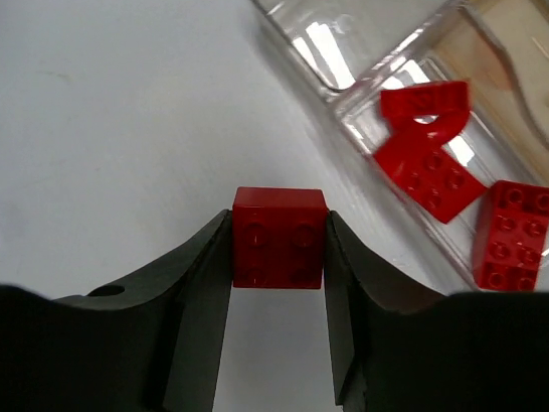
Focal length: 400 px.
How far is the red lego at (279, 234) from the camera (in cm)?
14.1
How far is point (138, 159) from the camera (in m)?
0.255
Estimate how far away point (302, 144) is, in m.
0.250
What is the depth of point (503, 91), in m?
0.241
